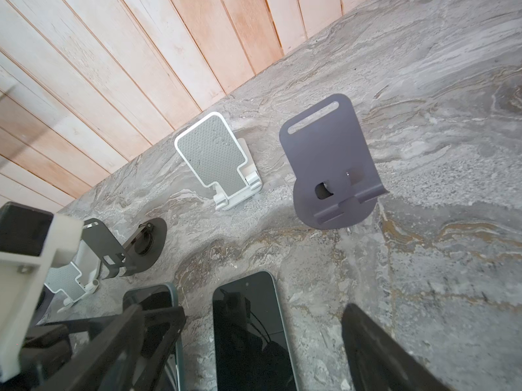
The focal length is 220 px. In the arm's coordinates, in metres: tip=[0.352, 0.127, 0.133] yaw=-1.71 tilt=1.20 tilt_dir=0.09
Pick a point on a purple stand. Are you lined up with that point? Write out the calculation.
Purple stand: pixel (333, 162)
Spot straight below the gripper: (314, 343)
Offset right in the picture ~ 0.057 m
Offset up in the picture ~ 0.107 m
Picture right, in the arm's axes = (cos(yaw), sin(yaw)) = (cos(-1.71), sin(-1.71)) = (-0.139, -0.990)
Picture up, in the arm's axes = (-sin(yaw), cos(yaw)) = (0.990, -0.139)
Move = offset right * picture right + offset up * picture up = 0.057 * (-0.139, -0.990) + 0.107 * (0.990, -0.139) = (0.098, -0.071) m
New position = tip + move = (0.352, 0.127) + (0.098, -0.071) = (0.450, 0.056) m
Length of the move = sqrt(0.098**2 + (-0.071)**2) = 0.121 m
Lined up (within 0.02 m)? 0.121 >= 0.02, so no
